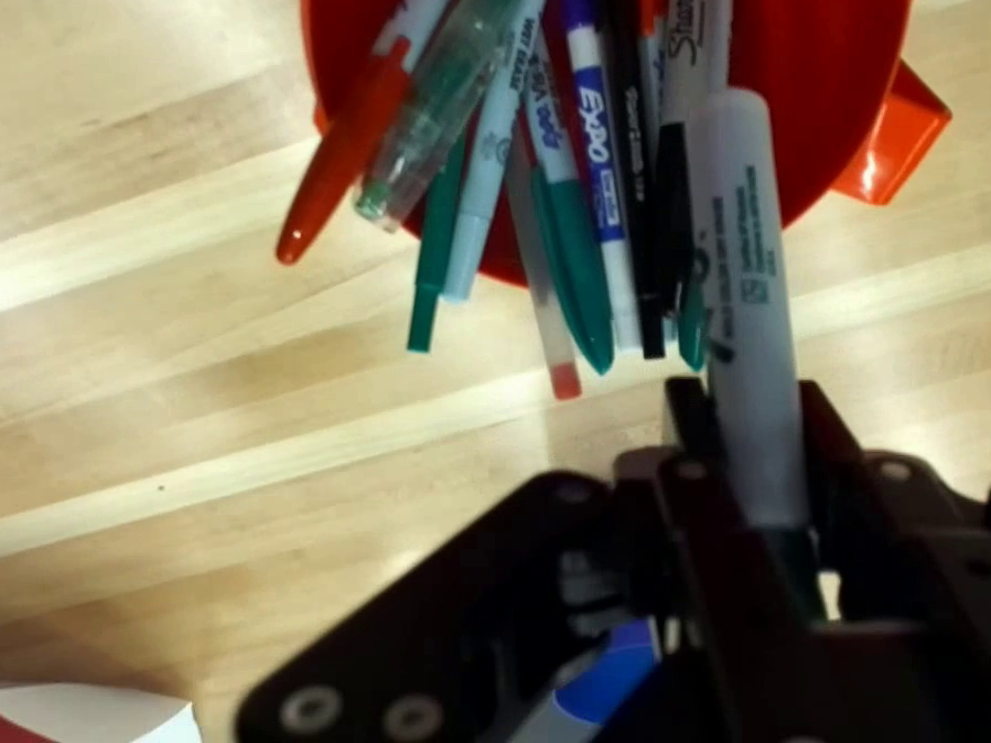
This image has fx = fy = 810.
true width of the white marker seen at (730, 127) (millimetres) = 16
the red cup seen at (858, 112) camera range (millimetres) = 207
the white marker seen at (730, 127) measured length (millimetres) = 88
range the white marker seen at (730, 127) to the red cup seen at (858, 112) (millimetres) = 60
